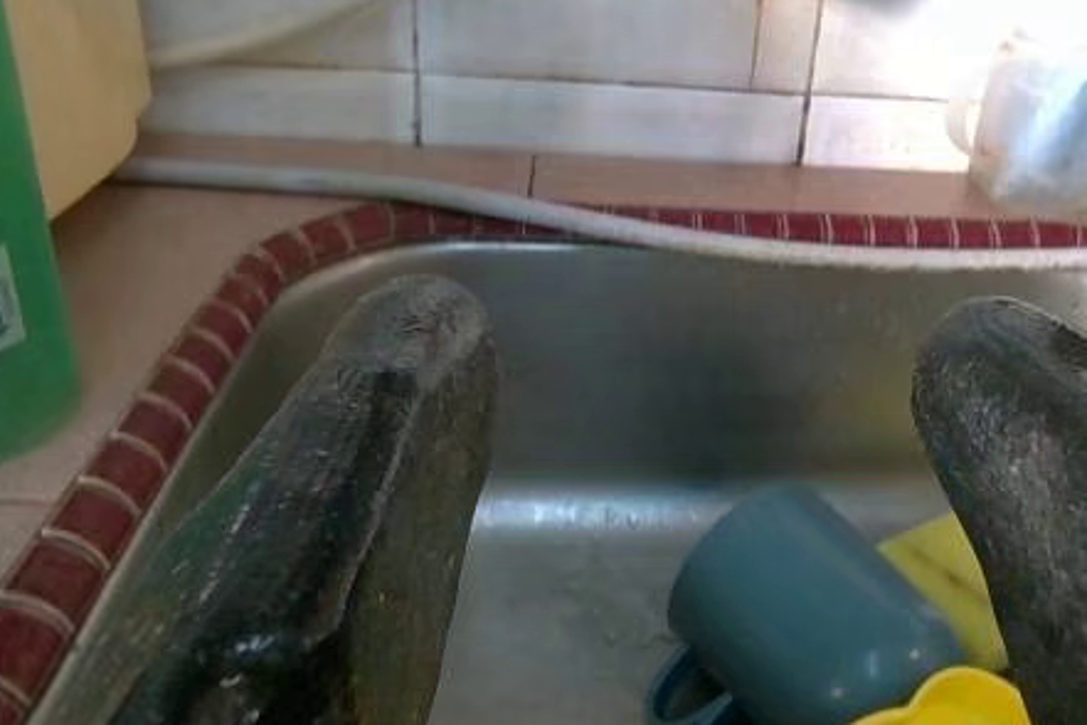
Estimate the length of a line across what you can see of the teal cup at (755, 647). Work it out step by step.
Actual size ≈ 10.7 cm
Endpoints: (648, 723), (883, 559)
Size in pixels = sqrt((883 - 648)^2 + (723 - 559)^2) = 287 px
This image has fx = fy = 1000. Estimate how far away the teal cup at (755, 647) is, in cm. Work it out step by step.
Distance from the camera = focal length * actual size / size in pixels = 1000 * 10.7 / 287 = 37.3 cm
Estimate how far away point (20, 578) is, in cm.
22.0
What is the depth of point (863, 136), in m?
0.501
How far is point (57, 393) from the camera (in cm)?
26.4
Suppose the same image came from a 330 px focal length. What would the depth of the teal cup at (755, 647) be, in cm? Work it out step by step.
Distance from the camera = focal length * actual size / size in pixels = 330 * 10.7 / 287 = 12.3 cm
